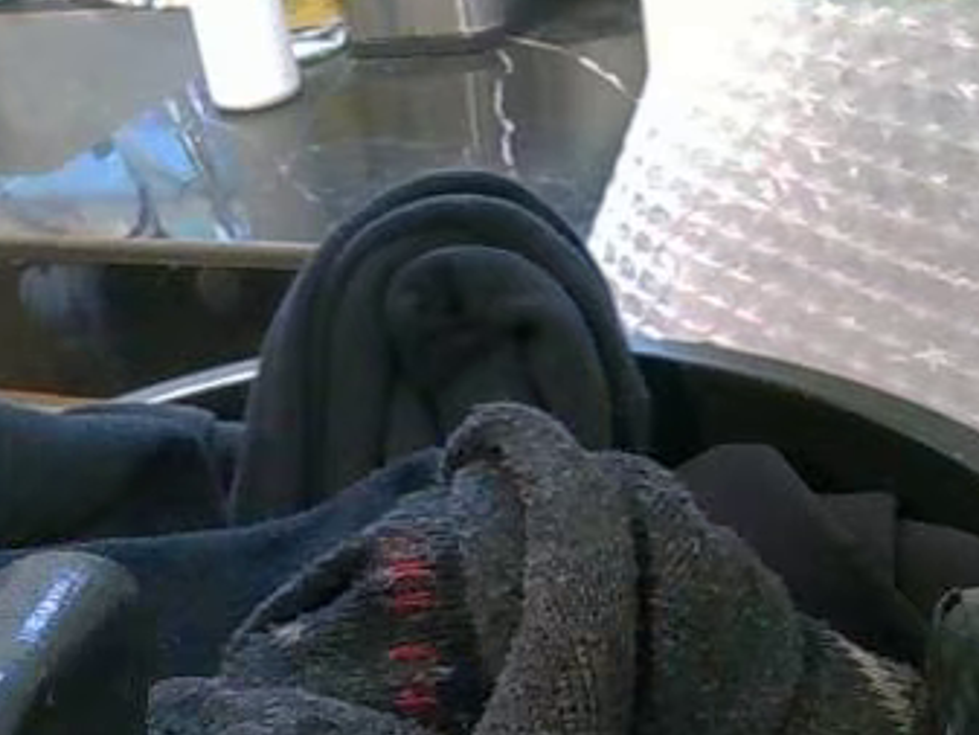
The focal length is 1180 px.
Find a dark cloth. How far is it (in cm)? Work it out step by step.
Pixel: (451, 300)
Endpoints: (259, 363), (610, 298)
Size in pixels = √((610 − 259)² + (363 − 298)²) = 357 px
Actual size ≈ 6.7 cm
Depth = focal length × actual size / size in pixels = 1180 × 6.7 / 357 = 22.1 cm
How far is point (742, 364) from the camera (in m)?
0.223
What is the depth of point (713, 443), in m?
0.230
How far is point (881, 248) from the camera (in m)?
0.233
